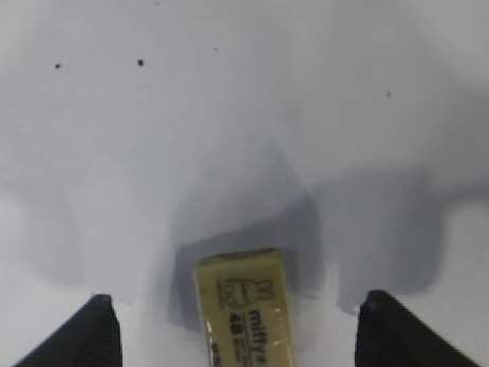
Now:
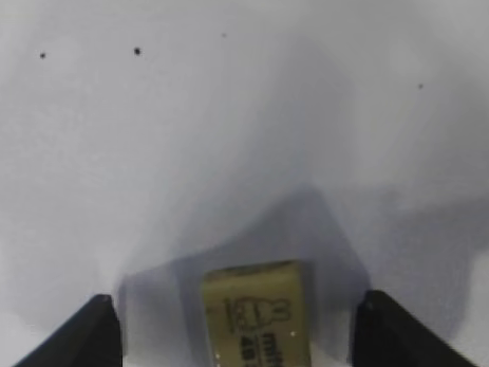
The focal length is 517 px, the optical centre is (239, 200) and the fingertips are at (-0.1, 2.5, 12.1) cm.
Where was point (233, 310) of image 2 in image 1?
[223, 290]
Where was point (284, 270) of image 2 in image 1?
[269, 255]
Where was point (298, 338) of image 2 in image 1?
[280, 315]
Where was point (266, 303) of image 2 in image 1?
[252, 283]
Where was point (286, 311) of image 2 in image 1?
[270, 290]
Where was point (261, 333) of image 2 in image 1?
[248, 310]
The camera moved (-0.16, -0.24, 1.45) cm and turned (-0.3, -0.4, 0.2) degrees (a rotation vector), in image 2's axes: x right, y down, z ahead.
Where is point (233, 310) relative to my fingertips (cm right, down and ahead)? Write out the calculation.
Same point in image 1: (223, 290)
Lens distortion: small
With the camera's turn undone = (223, 290) rotated by (0.3, 0.4, -0.2) degrees = (227, 287)
Shift in y = 287 - 310 = -23 px
Pixels from centre = 287 - 200 = 87 px
Depth = (focal length * move down - pixels from centre * move ahead) / shift = (517 * (-0.24) - 87 * 1.45) / (-23) = (-124.08 - 126.15) / (-23) = -250.23 / (-23) = 10.9 cm
Right of the camera = (x - centre x) * depth / focal length = (233 - 239) * 10.9 / 517 = -0.1 cm
Down from the camera = (y - centre y) * depth / focal length = (310 - 200) * 10.9 / 517 = 2.3 cm
Offset = (right, down, depth) - fingertips = (-0.1, 2.3, 10.9) - (-0.1, 2.5, 12.1) = (0.0, -0.2, -1.2) cm
Is that point where the fingertips would close? yes
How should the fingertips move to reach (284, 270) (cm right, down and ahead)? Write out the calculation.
Same point in image 1: (269, 255)
Lens distortion: small
With the camera's turn undone = (269, 255) rotated by (0.3, 0.4, -0.2) degrees = (273, 252)
Shift in y = 252 - 270 = -18 px
Pixels from centre = 252 - 200 = 52 px
Depth = (focal length * move down - pixels from centre * move ahead) / shift = (517 * (-0.24) - 52 * 1.45) / (-18) = (-124.08 - 75.4) / (-18) = -199.48 / (-18) = 11.1 cm
Right of the camera = (x - centre x) * depth / focal length = (284 - 239) * 11.1 / 517 = 1.0 cm
Down from the camera = (y - centre y) * depth / focal length = (270 - 200) * 11.1 / 517 = 1.5 cm
Offset = (right, down, depth) - fingertips = (1.0, 1.5, 11.1) - (-0.1, 2.5, 12.1) = (1.1, -1.0, -1.0) cm
Is that point where the fingertips would close? maybe
